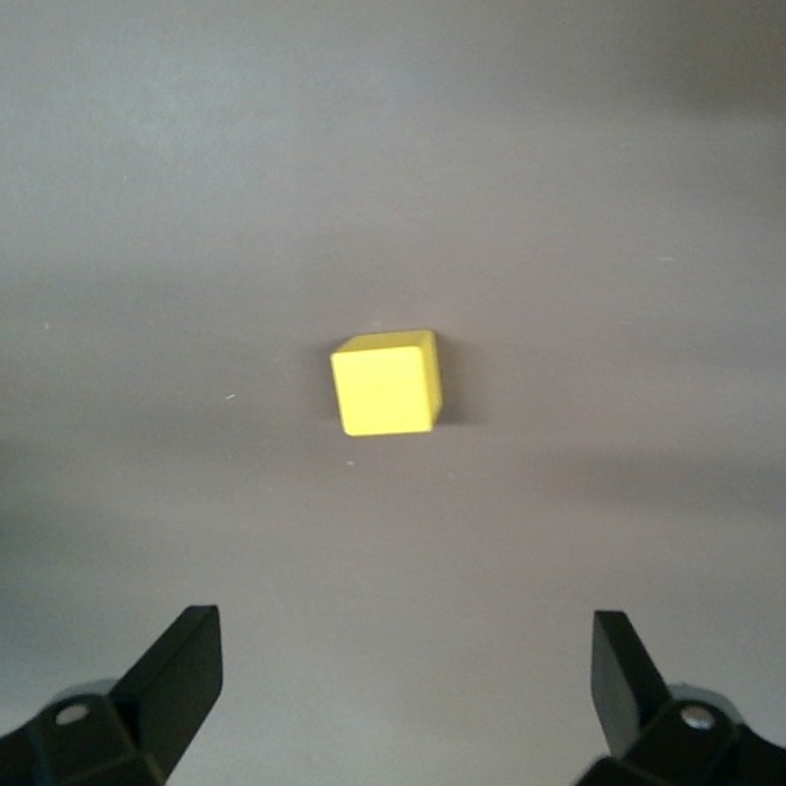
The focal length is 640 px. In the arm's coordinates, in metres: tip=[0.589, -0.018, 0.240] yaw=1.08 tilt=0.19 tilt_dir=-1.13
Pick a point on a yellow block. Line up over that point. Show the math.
Yellow block: at (387, 372)
Where the gripper would land: (477, 387)
Gap right in the picture ≈ -0.046 m
Gap up in the picture ≈ 0.021 m
Picture right, in the arm's axes = (cos(yaw), sin(yaw)) = (cos(1.08), sin(1.08)) = (0.471, 0.882)
Picture up, in the arm's axes = (-sin(yaw), cos(yaw)) = (-0.882, 0.471)
Move = gap right * picture right + gap up * picture up = -0.046 * (0.471, 0.882) + 0.021 * (-0.882, 0.471) = (-0.040, -0.031) m
Target = tip + move = (0.589, -0.018) + (-0.040, -0.031) = (0.549, -0.049) m
Length of the move = sqrt((-0.040)^2 + (-0.031)^2) = 0.051 m
Lined up before moving (within 0.02 m)? 0.051 >= 0.02, so no
